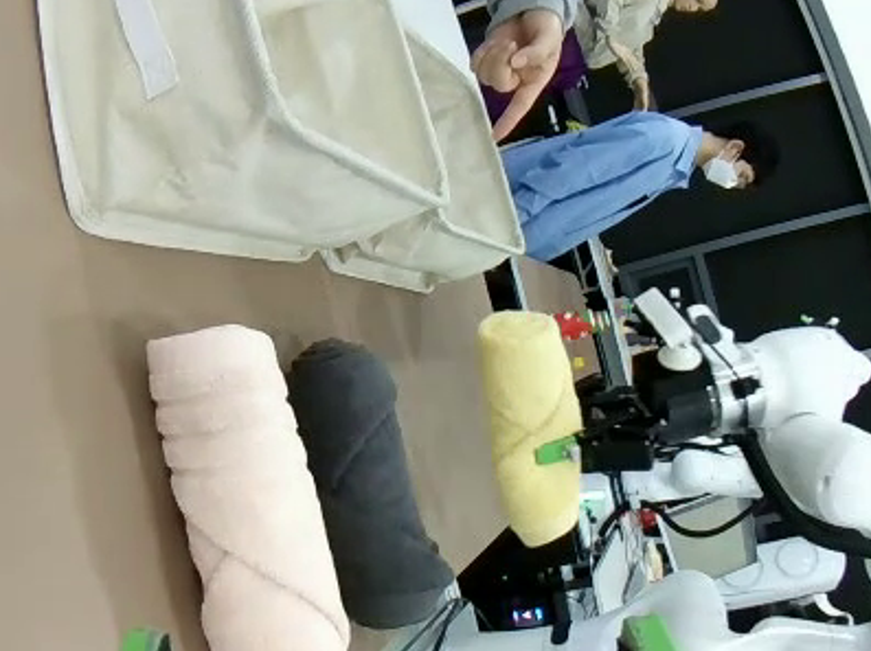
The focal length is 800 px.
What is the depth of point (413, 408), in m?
0.807
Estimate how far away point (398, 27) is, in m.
0.607
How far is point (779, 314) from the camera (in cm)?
388.5
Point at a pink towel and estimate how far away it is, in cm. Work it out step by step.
Pixel: (242, 485)
Edge pixels: (190, 539), (318, 507)
Apparent size = sqrt((318 - 190)^2 + (539 - 507)^2) = 132 px
True size: about 7.1 cm
Depth = focal length * true size / apparent size = 800 * 7.1 / 132 = 43.0 cm
